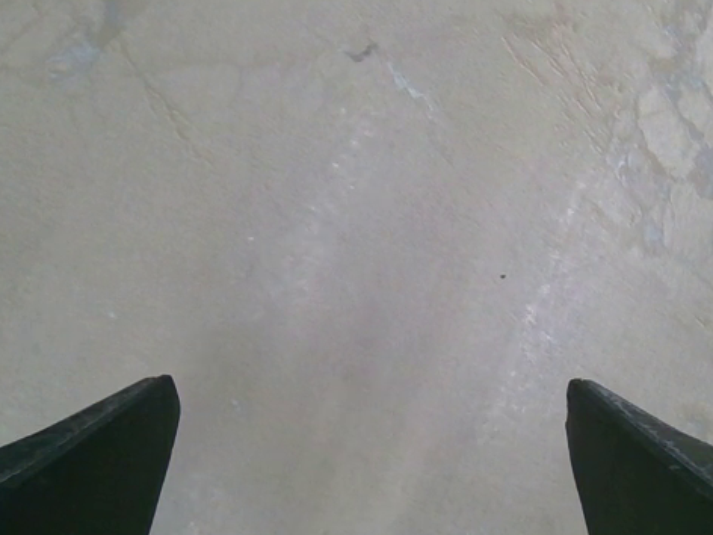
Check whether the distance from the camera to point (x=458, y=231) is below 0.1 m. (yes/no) No
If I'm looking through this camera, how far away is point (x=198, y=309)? Approx. 0.264 m
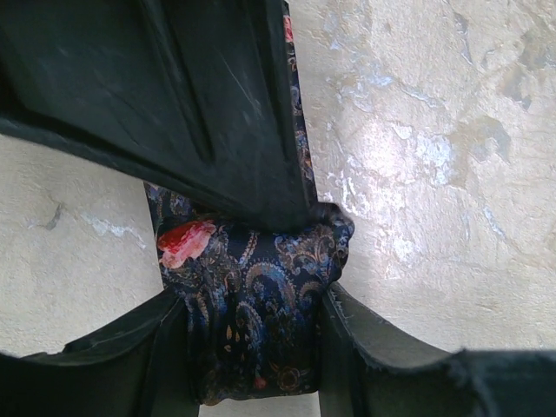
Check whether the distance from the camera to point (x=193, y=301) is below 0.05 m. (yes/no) No
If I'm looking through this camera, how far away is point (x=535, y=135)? Approx. 0.177 m
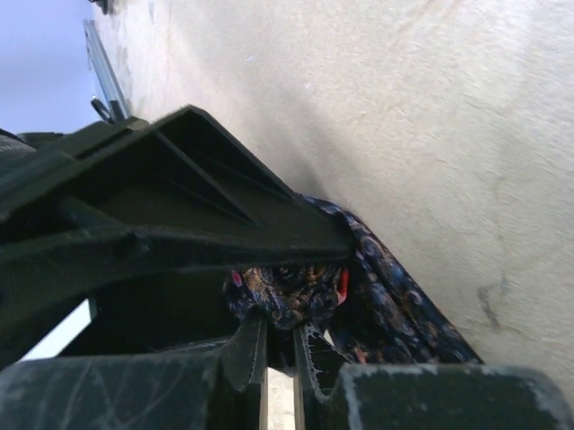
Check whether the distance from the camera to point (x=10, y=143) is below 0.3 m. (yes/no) Yes
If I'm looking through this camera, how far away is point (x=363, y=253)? Approx. 0.141 m
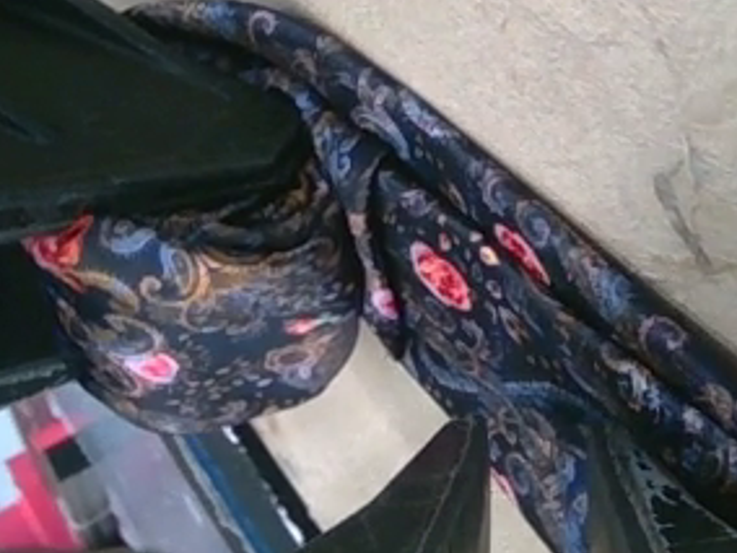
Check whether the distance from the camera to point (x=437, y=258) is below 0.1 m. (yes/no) No
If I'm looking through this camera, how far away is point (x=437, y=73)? Approx. 0.149 m
